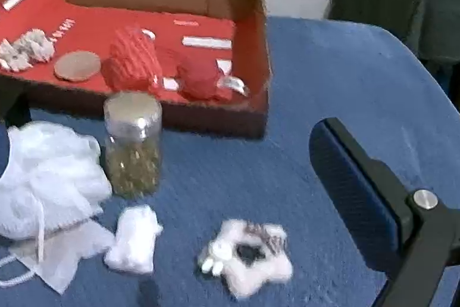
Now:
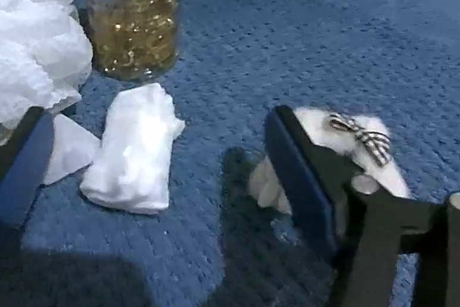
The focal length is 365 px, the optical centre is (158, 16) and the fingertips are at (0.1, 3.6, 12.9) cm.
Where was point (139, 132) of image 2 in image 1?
[137, 232]
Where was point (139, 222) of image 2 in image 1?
[137, 279]
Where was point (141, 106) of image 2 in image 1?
[138, 218]
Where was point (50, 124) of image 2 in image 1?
[86, 226]
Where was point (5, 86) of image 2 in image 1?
[64, 207]
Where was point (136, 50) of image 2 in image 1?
[134, 182]
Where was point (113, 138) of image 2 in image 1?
[122, 235]
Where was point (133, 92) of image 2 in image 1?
[133, 210]
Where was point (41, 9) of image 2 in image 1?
[84, 167]
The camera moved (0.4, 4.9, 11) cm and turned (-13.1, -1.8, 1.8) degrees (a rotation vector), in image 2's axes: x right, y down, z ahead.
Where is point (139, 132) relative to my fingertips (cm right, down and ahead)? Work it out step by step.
Same point in image 1: (137, 232)
Lens distortion: too large to triangulate
Depth ≈ 12.7 cm
Right of the camera = (x − centre x) × depth / focal length = (139 − 158) × 12.7 / 365 = -0.7 cm
Down from the camera = (y − centre y) × depth / focal length = (132 − 16) × 12.7 / 365 = 4.0 cm
Offset = (right, down, depth) − fingertips = (-0.7, 4.0, 12.7) − (0.1, 3.6, 12.9) = (-0.8, 0.4, -0.2) cm
If I closed now, would that point be between the fingertips? yes
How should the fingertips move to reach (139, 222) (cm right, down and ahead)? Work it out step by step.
Same point in image 1: (137, 279)
Lens distortion: too large to triangulate
Depth ≈ 11.2 cm
Right of the camera ≈ -0.6 cm
Down from the camera ≈ 7.1 cm
Offset = (right, down, depth) − fingertips = (-0.6, 7.1, 11.2) − (0.1, 3.6, 12.9) = (-0.7, 3.5, -1.7) cm
If I closed now, would that point be between the fingertips? no
